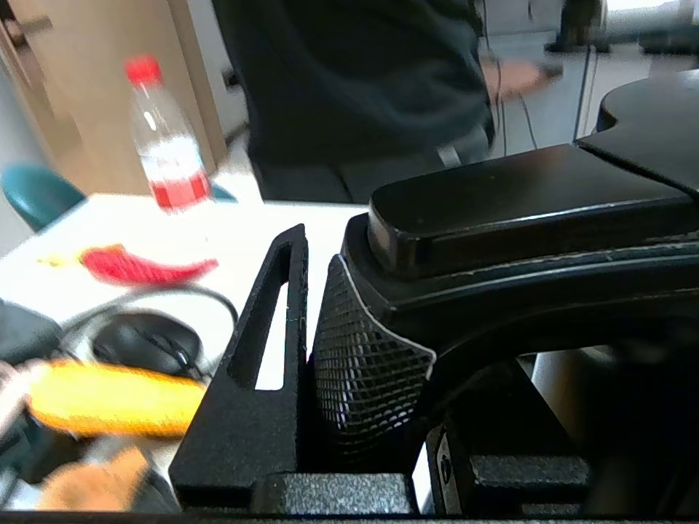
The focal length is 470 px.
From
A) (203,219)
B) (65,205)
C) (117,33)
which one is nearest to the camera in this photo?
(203,219)

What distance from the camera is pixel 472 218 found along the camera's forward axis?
0.065 meters

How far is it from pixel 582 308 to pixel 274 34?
1.910ft

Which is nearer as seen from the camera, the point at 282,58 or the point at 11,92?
the point at 282,58

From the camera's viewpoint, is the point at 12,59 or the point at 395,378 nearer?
the point at 395,378

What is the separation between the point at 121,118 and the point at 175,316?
192.9cm

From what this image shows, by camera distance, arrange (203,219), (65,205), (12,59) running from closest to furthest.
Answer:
(203,219) < (65,205) < (12,59)

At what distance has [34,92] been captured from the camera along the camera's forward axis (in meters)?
1.638

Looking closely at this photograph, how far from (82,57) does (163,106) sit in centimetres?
170.8

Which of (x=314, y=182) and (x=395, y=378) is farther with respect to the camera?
(x=314, y=182)

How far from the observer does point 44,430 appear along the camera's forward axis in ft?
1.024

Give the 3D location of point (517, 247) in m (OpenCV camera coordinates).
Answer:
(0.022, -0.002, 0.064)

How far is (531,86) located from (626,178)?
1092mm

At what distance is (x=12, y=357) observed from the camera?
0.373 metres

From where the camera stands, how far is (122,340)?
0.385 m

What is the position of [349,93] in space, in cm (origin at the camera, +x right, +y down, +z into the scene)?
(-0.1, -20.6, 58.6)

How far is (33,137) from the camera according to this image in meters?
1.741

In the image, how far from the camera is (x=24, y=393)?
1.032 ft

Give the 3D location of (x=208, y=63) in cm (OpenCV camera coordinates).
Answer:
(-83.4, -117.3, 276.6)

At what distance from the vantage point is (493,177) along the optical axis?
0.250ft

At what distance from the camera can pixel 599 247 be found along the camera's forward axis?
6.5 centimetres

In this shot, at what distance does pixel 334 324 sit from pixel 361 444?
20mm
